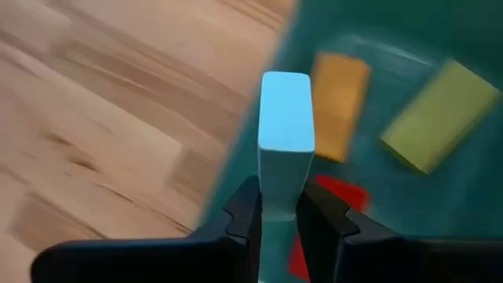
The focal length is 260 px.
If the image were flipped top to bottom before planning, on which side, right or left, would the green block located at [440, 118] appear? right
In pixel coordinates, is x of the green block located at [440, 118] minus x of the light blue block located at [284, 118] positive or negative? positive
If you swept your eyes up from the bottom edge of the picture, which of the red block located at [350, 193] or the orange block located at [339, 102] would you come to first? the red block
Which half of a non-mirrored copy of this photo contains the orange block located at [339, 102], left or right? right
